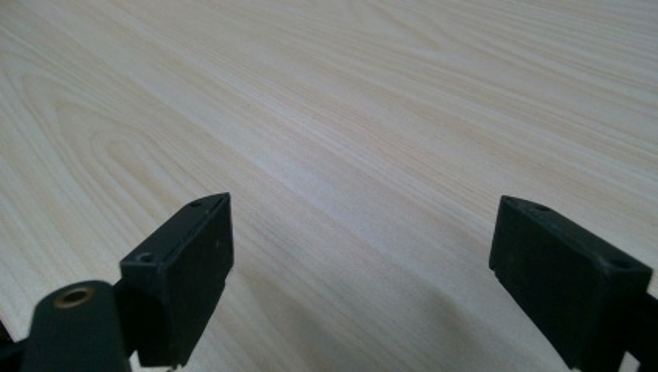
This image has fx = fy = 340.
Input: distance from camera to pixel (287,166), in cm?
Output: About 15.9 cm.
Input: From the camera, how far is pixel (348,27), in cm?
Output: 22.1 cm, roughly.
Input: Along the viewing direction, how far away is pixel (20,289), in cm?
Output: Estimated at 13.2 cm.
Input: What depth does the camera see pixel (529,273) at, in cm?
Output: Roughly 8.1 cm.
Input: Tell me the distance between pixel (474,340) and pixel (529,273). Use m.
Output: I'd say 0.045 m.
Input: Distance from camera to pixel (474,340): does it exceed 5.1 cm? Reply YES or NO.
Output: YES
